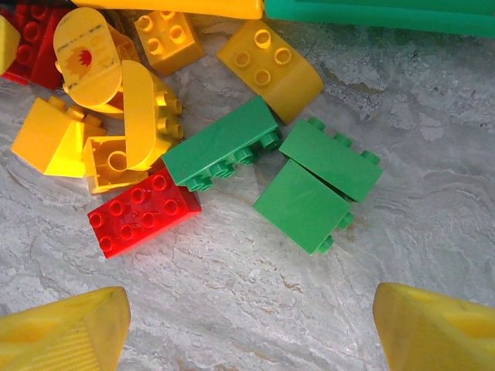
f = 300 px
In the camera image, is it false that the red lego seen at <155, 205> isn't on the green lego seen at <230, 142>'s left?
yes
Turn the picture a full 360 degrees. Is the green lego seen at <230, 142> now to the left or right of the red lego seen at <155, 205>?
right
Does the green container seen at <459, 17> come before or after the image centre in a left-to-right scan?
after
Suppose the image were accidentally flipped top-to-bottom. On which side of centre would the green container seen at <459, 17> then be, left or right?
right
